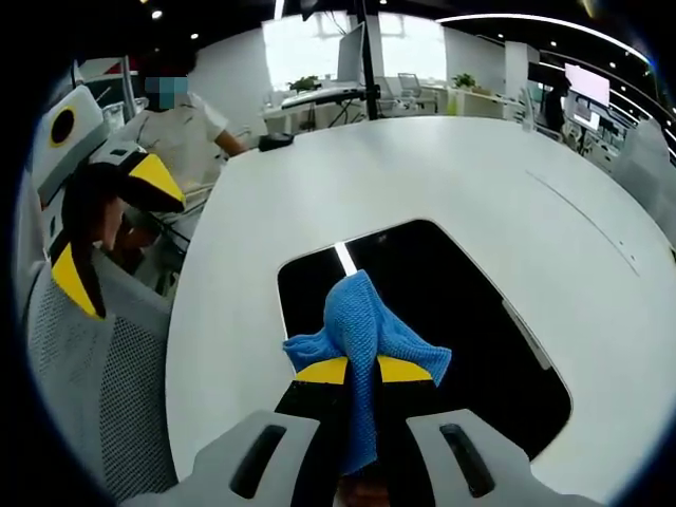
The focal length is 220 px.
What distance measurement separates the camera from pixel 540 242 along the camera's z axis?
178mm

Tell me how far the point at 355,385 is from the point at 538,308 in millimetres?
156

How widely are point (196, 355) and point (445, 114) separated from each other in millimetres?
4424

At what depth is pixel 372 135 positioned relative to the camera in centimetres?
45.9

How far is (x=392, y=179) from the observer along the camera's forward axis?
29.2cm

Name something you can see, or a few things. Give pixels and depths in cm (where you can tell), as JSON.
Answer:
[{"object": "chair", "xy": [95, 391]}, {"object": "mirror", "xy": [459, 306]}, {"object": "blue cloth", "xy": [364, 317], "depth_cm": 12.0}]

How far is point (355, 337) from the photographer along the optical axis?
0.113m

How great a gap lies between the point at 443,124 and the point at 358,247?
582 mm

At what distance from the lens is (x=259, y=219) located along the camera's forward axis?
0.860ft

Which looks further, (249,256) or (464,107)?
(464,107)

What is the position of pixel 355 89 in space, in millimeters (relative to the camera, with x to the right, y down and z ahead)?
(15, -518, 537)

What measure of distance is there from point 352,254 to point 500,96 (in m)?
4.600

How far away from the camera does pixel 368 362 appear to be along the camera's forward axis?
105 millimetres

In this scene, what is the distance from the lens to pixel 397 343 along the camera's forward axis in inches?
4.49

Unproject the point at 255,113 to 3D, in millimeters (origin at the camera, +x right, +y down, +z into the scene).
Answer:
(-1549, -2364, 2818)

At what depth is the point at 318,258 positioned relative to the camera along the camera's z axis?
19.4 cm

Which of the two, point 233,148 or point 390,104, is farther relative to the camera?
point 390,104

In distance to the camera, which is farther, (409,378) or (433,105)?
(433,105)
